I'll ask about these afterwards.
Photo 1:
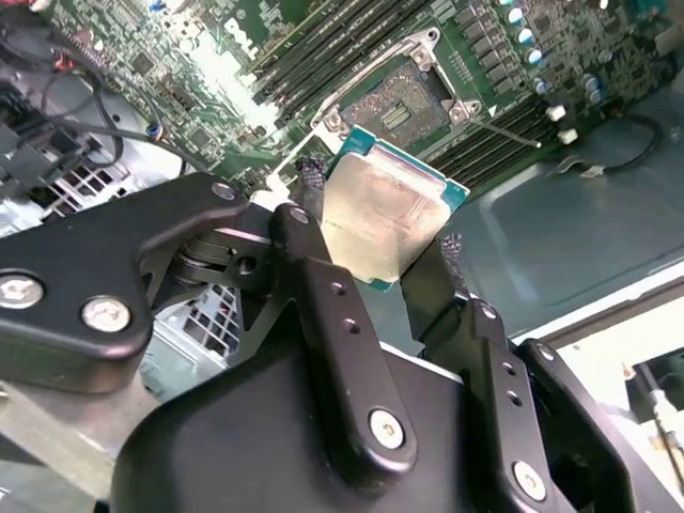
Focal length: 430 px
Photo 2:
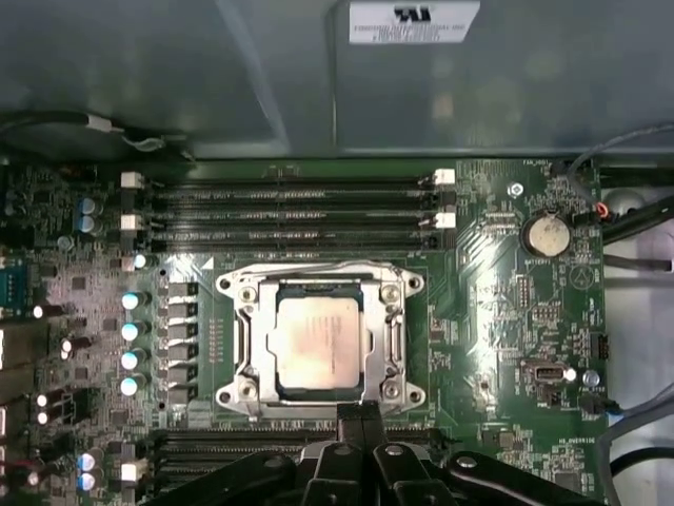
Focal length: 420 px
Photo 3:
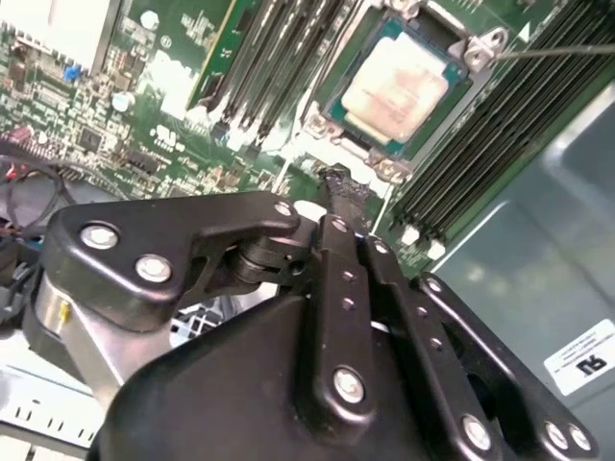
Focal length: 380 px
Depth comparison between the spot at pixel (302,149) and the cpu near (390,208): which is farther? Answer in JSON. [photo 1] {"estimate": "spot at pixel (302,149)"}
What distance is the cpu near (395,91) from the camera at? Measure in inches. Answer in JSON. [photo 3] {"estimate_in": 8}
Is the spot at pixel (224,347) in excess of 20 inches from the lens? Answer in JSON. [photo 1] {"estimate": false}
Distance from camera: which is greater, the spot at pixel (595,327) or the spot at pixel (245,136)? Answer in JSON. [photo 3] {"estimate": "spot at pixel (245,136)"}
